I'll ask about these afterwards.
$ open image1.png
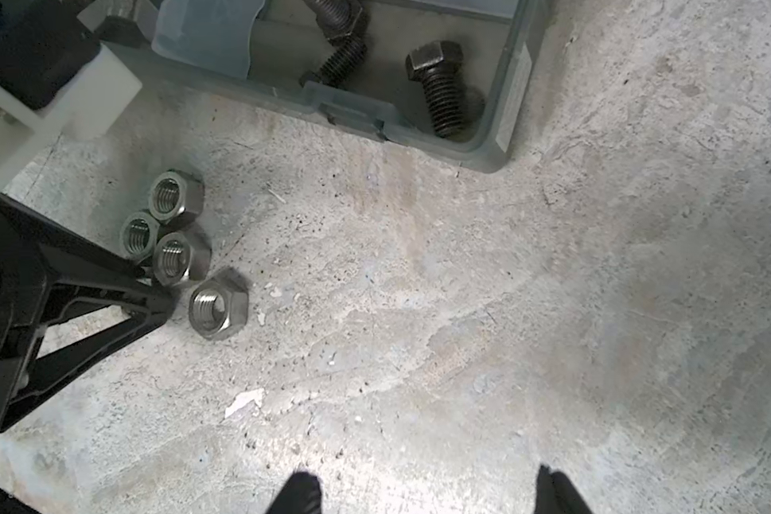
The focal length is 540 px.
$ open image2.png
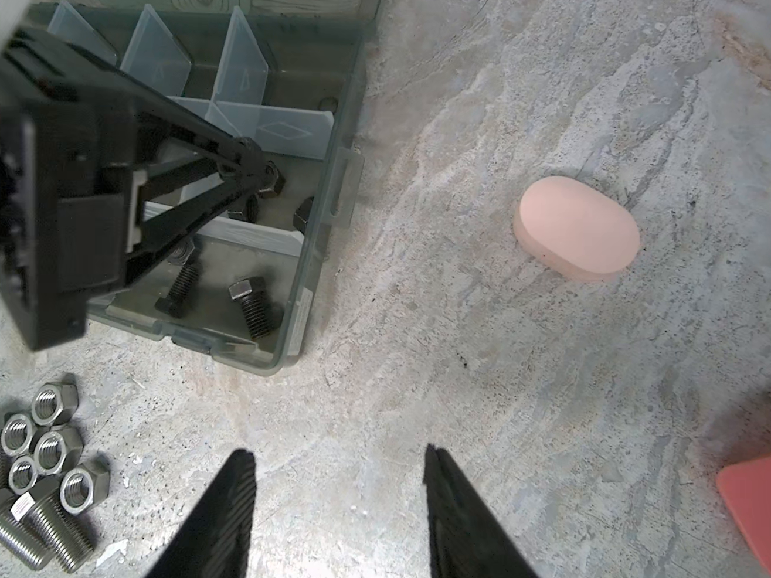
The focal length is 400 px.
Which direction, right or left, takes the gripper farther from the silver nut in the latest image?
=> right
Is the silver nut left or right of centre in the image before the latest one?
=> left
